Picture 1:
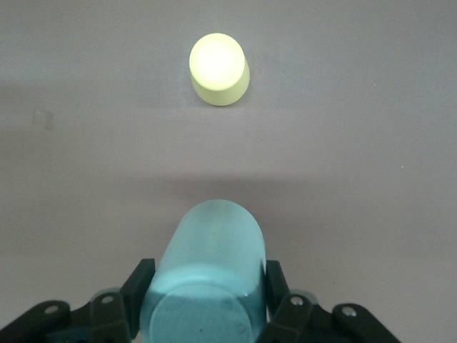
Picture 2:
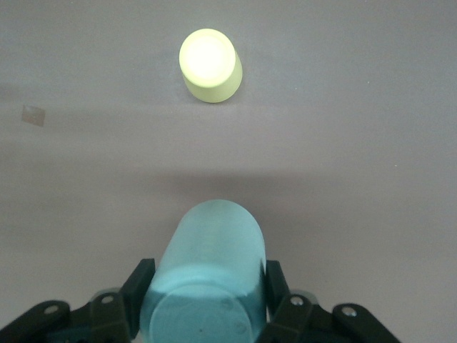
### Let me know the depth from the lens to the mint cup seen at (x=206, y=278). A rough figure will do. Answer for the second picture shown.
~11cm

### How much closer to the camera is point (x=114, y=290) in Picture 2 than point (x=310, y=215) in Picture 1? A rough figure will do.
27cm

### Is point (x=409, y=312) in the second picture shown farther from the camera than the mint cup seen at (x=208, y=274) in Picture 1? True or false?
True

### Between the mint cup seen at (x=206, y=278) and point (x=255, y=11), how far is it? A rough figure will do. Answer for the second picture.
~33cm

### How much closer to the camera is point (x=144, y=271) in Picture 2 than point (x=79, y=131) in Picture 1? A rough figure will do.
23cm

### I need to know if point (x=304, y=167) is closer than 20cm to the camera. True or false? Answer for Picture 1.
False

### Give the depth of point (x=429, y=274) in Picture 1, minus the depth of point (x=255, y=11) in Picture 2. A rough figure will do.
6cm

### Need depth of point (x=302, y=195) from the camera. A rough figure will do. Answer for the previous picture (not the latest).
~38cm

